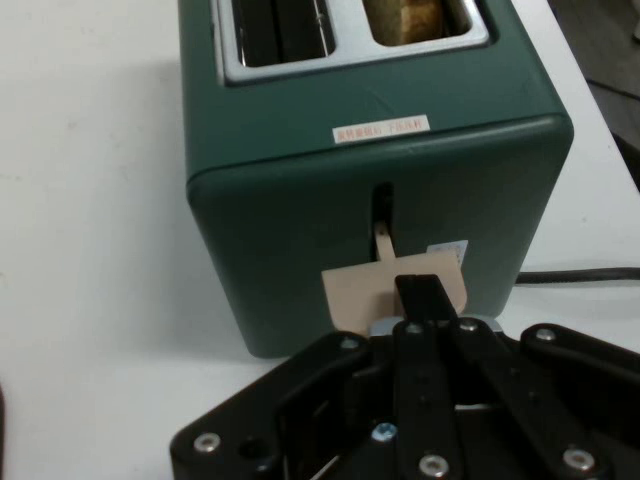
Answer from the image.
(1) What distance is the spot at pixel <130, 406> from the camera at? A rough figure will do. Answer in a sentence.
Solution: The range from the camera to the spot at pixel <130, 406> is 313 mm.
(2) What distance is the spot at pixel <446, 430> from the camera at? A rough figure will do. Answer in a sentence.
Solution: The range from the camera to the spot at pixel <446, 430> is 102 mm.
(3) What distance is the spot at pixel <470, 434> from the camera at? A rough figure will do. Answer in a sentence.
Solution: The range from the camera to the spot at pixel <470, 434> is 114 mm.
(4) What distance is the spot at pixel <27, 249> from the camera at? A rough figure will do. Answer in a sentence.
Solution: The range from the camera to the spot at pixel <27, 249> is 367 mm.
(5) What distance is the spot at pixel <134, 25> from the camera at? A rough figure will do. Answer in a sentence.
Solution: The range from the camera to the spot at pixel <134, 25> is 469 mm.
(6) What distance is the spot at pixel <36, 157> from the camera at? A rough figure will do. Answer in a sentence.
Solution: The range from the camera to the spot at pixel <36, 157> is 405 mm.
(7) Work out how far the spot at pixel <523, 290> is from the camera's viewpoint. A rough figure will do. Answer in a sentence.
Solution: The spot at pixel <523, 290> has a depth from the camera of 339 mm.
